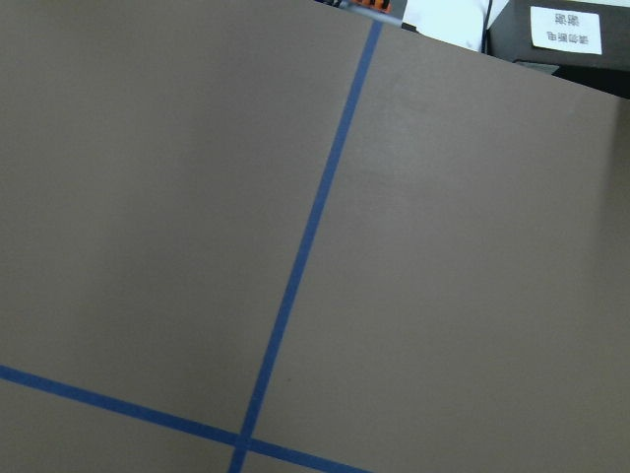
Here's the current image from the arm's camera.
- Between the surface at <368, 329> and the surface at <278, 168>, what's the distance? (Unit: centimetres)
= 16.2
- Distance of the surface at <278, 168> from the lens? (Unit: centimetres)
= 40.7
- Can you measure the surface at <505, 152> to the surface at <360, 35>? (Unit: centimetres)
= 17.5
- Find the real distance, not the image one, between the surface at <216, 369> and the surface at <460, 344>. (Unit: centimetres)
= 20.8
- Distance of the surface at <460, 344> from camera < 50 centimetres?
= yes
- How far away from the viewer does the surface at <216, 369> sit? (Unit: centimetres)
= 37.5
